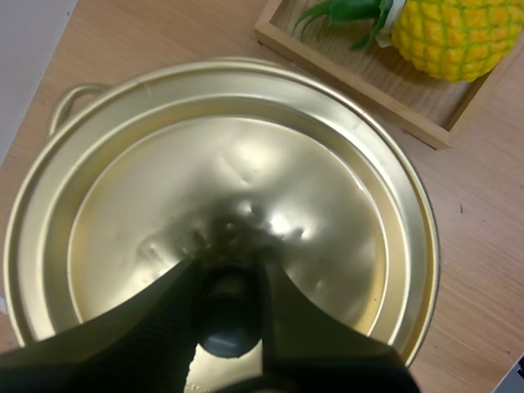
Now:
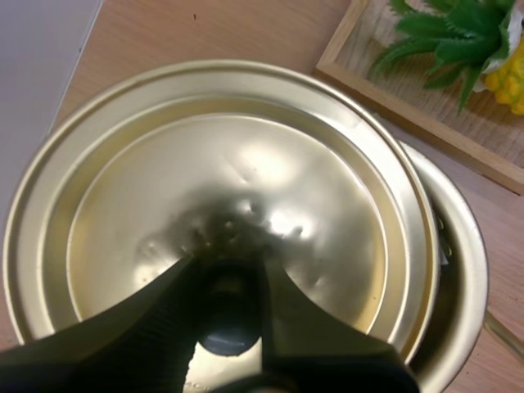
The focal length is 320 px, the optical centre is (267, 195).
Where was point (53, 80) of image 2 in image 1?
[46, 37]
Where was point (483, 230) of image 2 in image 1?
hidden
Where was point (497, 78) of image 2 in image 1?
[395, 33]
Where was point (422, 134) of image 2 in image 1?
[346, 88]
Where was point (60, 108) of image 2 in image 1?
[50, 61]
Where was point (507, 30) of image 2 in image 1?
out of view
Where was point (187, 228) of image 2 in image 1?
moved
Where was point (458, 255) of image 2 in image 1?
hidden
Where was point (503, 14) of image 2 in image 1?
out of view
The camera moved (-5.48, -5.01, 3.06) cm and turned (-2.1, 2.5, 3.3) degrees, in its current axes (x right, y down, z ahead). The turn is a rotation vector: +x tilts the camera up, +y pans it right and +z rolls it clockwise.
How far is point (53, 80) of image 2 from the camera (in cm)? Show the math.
Match in image 1: (46, 37)
Lens distortion: small
Without the rotation = (46, 37) rotated by (2.1, -2.5, -3.3) degrees = (11, 31)
Parallax in y = 31 - 80 = -49 px
Pixels from centre = 31 - 195 = -164 px
Depth = (focal length * move down - pixels from centre * move ahead) / parallax = (320 * (-5.01) - (-164) * 3.06) / (-49) = (-1603.2 - (-501.84)) / (-49) = -1101.36 / (-49) = 22.5 cm
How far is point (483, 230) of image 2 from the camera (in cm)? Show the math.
Match in image 1: hidden, so can't triangulate
Estimated depth: about 21.6 cm
